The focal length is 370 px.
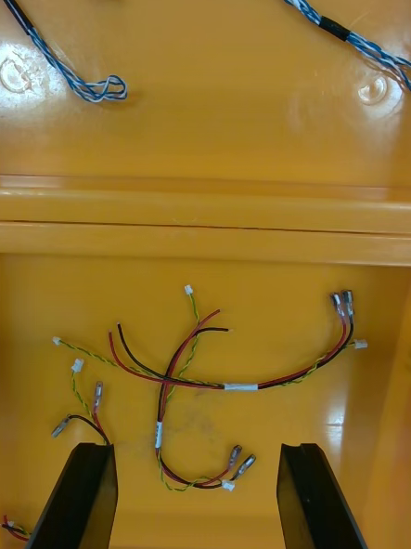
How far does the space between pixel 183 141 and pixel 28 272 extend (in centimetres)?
13.3

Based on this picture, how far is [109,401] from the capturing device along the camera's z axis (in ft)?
0.881

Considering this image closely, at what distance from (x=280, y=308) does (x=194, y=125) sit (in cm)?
13.0

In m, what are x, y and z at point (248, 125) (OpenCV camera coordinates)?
(0.025, -0.088, 0.218)

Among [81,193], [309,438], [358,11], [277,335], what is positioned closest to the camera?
[81,193]

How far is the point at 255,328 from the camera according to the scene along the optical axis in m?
0.255

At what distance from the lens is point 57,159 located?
22.2 cm

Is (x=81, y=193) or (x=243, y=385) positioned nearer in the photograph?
(x=81, y=193)

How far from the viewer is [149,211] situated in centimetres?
17.0

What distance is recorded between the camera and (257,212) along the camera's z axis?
0.558 ft

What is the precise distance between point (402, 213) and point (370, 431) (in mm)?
187

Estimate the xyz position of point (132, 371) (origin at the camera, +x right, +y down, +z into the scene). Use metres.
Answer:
(-0.053, 0.069, 0.262)

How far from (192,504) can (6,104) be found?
1.048ft

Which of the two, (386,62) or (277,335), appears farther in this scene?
(277,335)

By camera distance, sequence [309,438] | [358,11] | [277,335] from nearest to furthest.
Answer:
1. [358,11]
2. [277,335]
3. [309,438]

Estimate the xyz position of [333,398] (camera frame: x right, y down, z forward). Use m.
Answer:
(0.095, 0.091, 0.270)

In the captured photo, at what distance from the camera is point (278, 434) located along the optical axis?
27.8 cm

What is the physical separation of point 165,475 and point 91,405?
0.274ft

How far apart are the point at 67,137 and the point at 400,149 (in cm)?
20.2

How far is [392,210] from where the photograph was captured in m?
0.169

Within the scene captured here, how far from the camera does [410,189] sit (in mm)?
227

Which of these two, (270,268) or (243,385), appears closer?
(270,268)

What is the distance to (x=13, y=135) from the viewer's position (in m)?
0.218
